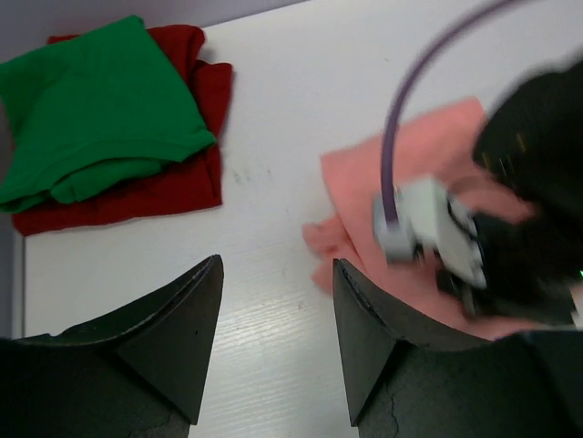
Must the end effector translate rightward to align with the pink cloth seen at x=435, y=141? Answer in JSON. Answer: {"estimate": true}
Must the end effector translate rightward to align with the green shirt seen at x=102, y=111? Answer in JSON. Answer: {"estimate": false}
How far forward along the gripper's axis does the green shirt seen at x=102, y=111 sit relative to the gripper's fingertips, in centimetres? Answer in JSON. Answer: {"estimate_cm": 26.3}
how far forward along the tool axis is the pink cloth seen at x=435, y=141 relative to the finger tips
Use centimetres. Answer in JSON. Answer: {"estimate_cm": 25.6}
